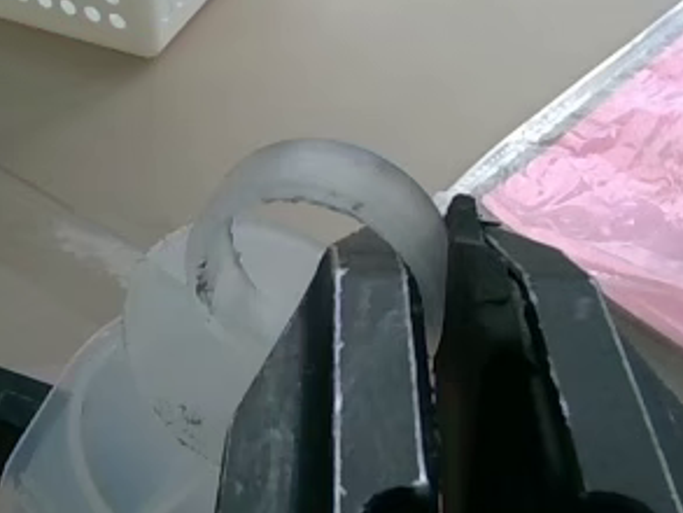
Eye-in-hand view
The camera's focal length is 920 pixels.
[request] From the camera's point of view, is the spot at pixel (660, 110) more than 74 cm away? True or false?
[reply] False
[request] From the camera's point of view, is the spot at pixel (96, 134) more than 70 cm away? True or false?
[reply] False
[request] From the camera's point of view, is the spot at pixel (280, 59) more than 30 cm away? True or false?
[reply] True
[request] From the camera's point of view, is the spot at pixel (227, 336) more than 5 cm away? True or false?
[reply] True
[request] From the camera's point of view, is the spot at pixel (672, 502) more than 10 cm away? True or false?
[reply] False
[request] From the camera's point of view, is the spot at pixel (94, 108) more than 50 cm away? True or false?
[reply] False
